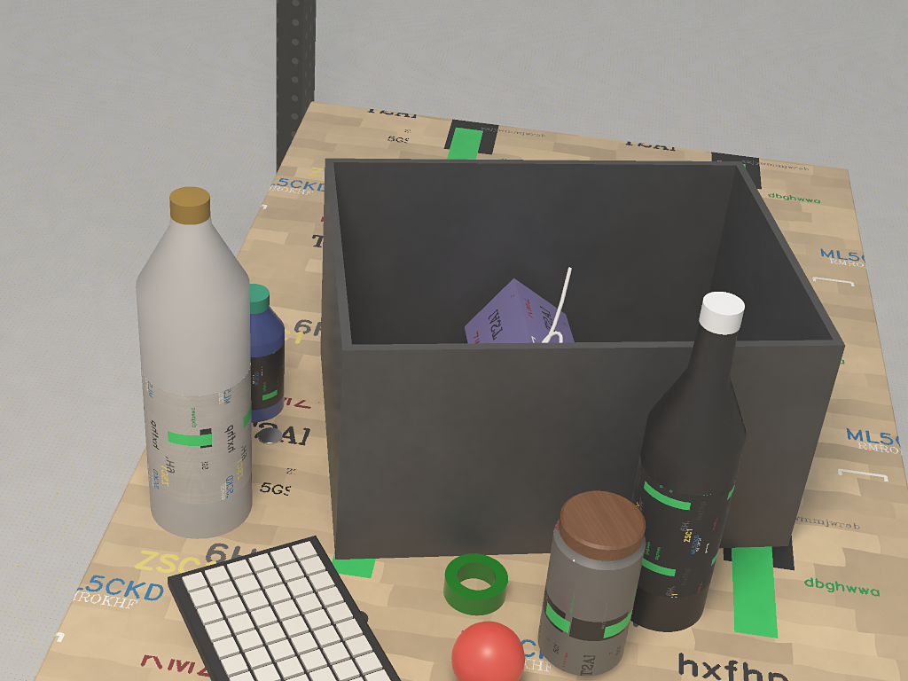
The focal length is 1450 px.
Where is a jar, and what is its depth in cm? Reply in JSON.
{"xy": [591, 583], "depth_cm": 107.6}
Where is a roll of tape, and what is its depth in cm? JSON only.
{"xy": [471, 597], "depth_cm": 117.6}
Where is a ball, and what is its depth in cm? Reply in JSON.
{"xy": [488, 653], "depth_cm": 108.5}
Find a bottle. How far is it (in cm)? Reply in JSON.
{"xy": [689, 474], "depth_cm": 108.8}
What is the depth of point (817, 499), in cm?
133.5
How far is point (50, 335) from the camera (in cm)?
294.7
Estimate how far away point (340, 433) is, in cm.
114.5
